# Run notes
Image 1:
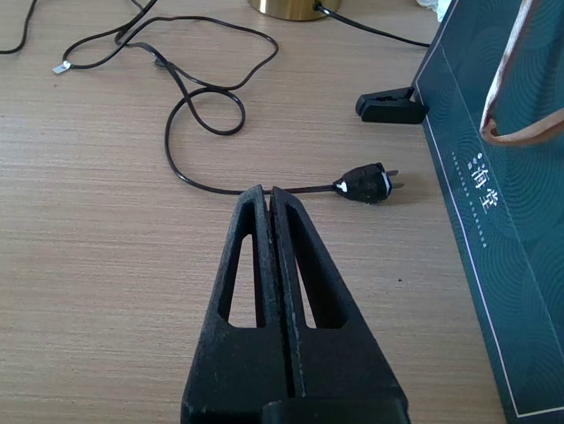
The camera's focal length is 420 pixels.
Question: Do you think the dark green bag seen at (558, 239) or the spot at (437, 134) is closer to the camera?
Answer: the dark green bag seen at (558, 239)

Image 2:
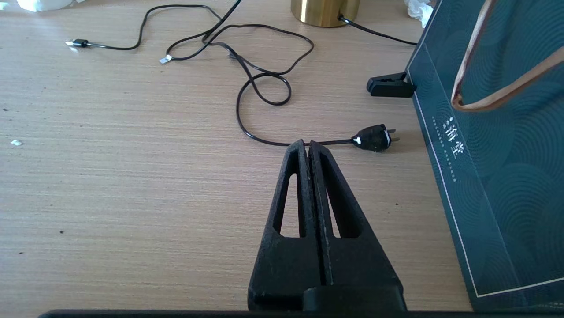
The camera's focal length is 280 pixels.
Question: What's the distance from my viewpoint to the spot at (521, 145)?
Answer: 9.1 inches

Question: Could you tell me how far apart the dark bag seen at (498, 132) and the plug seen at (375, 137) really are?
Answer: 5.3 inches

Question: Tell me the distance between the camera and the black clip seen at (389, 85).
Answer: 16.6 inches

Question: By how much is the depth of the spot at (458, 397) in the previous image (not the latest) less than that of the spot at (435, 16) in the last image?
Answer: 3.0 inches

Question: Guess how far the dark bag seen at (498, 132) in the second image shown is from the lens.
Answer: 10.1 inches

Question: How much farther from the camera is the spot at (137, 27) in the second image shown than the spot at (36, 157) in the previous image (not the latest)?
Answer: 5.2 inches

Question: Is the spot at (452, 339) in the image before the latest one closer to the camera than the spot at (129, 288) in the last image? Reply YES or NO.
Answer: NO

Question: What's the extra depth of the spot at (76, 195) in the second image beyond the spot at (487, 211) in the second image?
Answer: 1.9 inches

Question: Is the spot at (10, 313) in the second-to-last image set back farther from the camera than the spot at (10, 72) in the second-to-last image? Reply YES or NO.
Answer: NO

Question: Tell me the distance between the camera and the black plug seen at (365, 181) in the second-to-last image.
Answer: 14.9 inches

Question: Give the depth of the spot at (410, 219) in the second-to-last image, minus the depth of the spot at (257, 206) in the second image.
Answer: 2.6 inches

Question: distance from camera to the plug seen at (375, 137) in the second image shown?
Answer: 14.5 inches

